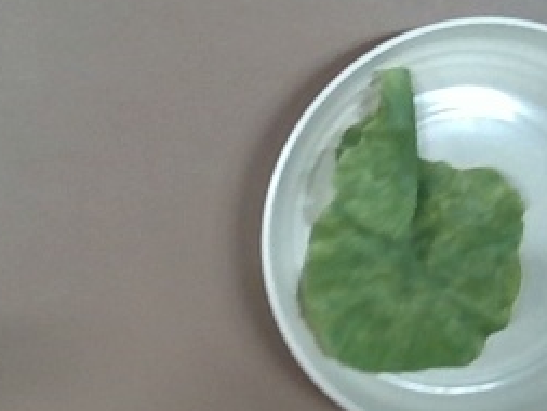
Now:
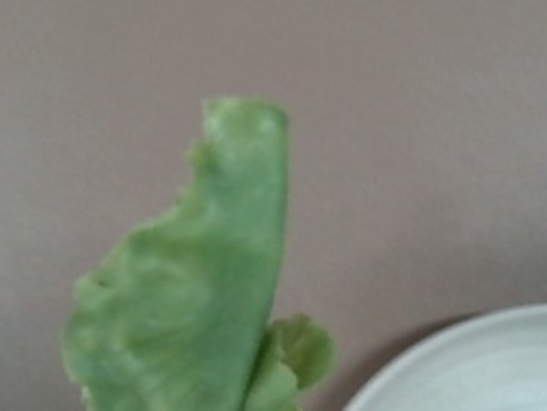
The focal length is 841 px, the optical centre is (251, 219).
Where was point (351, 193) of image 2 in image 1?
out of view
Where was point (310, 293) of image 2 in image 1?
[290, 0]
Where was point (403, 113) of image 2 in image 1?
out of view
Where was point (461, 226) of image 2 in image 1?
out of view
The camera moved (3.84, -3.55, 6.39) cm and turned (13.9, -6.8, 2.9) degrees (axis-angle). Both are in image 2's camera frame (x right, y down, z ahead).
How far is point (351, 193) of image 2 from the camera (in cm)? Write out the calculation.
In image 1: out of view, so can't triangulate
Depth by eye ~ 32.7 cm
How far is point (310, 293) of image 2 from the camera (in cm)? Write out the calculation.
In image 1: (290, 0)
Lens distortion: small
Corrected for the turn = (290, 0) rotated by (-13.9, 6.8, -2.9) degrees = (383, 203)
Shift in y = 203 - 293 = -90 px
Pixels from centre = 203 - 219 = -16 px
Depth = (focal length * move down - pixels from centre * move ahead) / shift = (841 * (-3.55) - (-16) * 6.39) / (-90) = (-2985.55 - (-102.24)) / (-90) = -2883.31 / (-90) = 32.0 cm
